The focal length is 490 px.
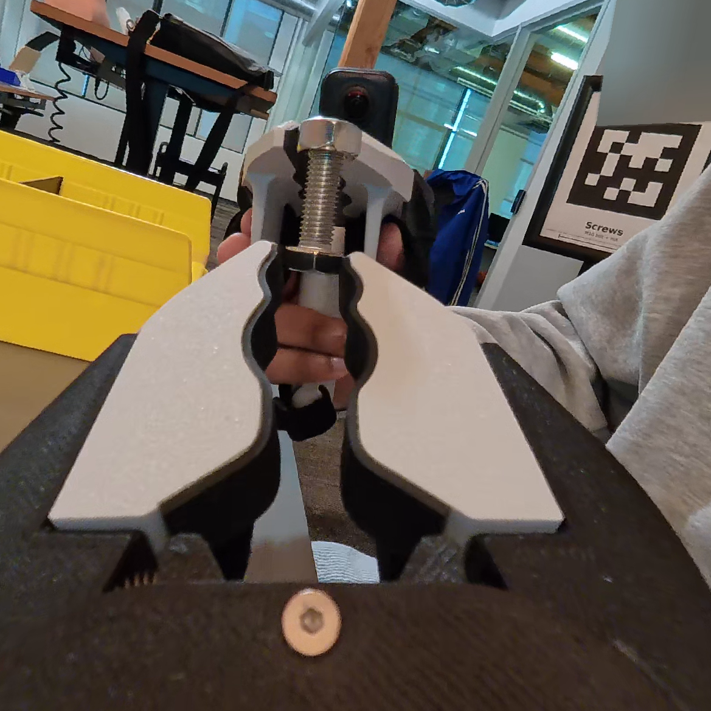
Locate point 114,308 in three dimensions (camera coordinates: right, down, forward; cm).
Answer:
(-15.3, -3.0, 29.3)

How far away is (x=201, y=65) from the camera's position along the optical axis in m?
1.377

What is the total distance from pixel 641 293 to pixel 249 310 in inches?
12.91

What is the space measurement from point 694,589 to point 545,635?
0.071ft

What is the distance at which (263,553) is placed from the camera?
0.761ft

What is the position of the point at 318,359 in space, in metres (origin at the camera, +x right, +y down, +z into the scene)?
(-0.019, 0.000, 0.230)

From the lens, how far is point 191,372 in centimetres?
8.5

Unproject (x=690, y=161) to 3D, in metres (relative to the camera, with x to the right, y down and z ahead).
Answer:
(0.506, -0.302, 0.757)

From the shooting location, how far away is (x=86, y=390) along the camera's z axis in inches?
3.19

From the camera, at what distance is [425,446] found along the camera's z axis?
0.251 feet

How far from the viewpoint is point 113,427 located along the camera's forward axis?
0.075 m

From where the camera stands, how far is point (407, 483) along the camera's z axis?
0.072m

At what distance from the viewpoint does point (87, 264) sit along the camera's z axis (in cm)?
27.5

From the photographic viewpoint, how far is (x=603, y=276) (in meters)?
0.381
